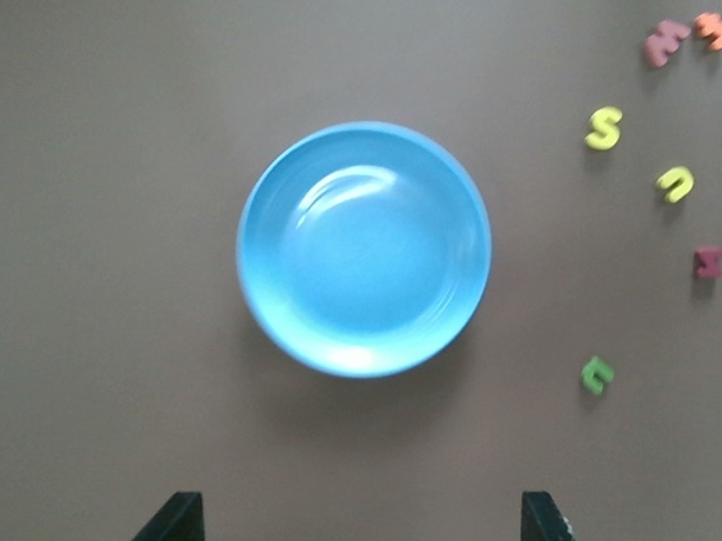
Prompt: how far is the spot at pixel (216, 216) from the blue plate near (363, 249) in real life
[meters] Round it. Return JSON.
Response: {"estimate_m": 0.12}

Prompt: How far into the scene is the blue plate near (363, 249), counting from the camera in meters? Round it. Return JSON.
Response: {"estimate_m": 0.44}

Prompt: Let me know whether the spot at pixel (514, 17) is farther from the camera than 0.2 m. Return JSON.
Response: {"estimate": true}

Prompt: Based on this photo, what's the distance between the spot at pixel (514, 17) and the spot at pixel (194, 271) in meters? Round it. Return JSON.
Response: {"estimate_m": 0.33}

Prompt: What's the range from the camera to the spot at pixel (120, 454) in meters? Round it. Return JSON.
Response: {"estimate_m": 0.47}

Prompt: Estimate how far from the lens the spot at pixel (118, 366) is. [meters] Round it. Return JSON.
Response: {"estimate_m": 0.46}

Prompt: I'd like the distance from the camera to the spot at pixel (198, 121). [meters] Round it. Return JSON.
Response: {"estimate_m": 0.44}

